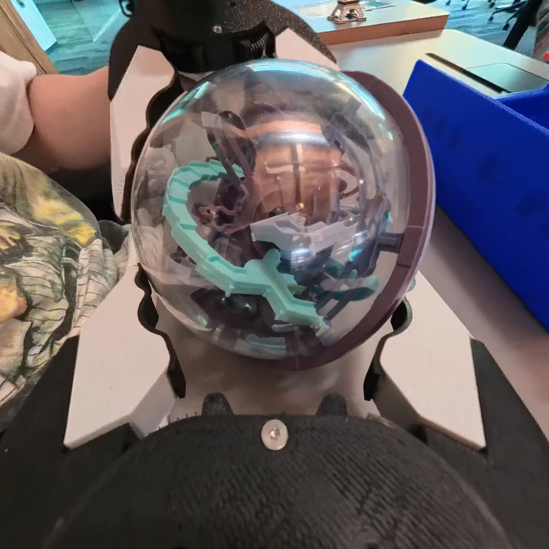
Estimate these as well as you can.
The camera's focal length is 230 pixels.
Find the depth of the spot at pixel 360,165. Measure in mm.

About 87 millimetres from the camera.

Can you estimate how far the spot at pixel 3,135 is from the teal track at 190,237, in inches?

About 13.1 inches apart.

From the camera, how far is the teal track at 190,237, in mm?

That's 85 millimetres.

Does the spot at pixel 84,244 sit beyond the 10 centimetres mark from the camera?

yes

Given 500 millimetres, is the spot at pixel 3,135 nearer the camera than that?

yes

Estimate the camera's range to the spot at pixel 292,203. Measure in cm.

8.5 centimetres from the camera.

